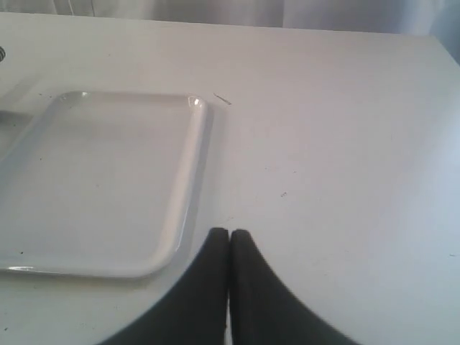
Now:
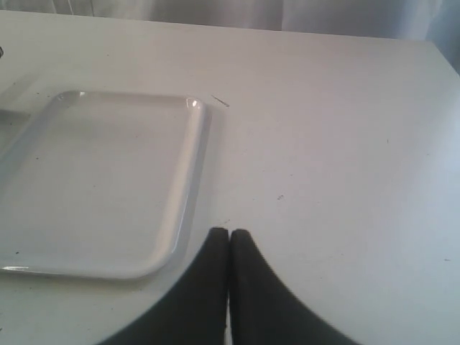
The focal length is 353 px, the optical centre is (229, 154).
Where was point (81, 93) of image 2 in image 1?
[83, 94]
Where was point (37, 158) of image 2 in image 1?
[40, 158]
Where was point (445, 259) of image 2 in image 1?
[451, 255]
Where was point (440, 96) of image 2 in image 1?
[444, 91]
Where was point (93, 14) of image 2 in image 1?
[93, 14]
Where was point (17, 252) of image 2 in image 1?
[21, 252]
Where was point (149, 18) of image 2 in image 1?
[151, 17]
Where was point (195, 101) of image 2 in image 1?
[197, 100]
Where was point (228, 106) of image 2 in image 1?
[230, 104]
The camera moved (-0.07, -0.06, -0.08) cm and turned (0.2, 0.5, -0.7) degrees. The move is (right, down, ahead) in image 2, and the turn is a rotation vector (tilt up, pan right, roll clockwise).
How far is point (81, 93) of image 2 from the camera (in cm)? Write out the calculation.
In image 1: (83, 94)
Lens distortion: small
Without the rotation = (83, 94) rotated by (-0.2, -0.5, 0.7) degrees = (80, 93)
Shift in x = 80 − 81 = -1 px, too small to triangulate
Depth ≈ 45.2 cm
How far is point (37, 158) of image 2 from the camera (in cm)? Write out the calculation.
In image 1: (40, 158)
Lens distortion: small
Without the rotation = (40, 158) rotated by (-0.2, -0.5, 0.7) degrees = (36, 157)
Shift in x = 36 − 37 = -1 px, too small to triangulate
Depth ≈ 35.4 cm
